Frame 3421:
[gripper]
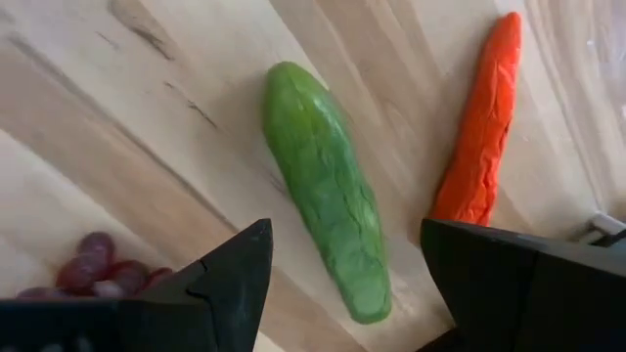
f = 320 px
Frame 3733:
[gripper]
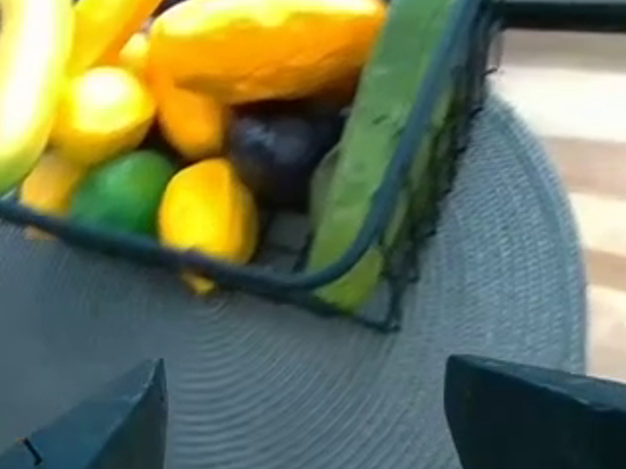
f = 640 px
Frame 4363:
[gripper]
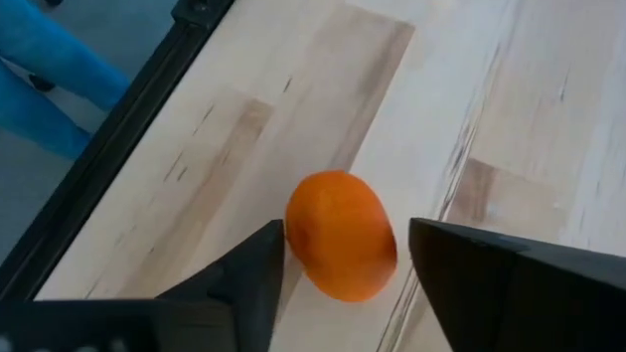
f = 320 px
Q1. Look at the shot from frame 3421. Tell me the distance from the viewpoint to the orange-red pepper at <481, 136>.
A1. 16.3 cm

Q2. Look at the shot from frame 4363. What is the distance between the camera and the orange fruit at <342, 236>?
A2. 9.9 cm

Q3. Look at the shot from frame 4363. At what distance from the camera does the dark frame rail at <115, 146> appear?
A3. 14.8 cm

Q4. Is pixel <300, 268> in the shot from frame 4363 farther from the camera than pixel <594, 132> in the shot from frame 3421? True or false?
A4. false

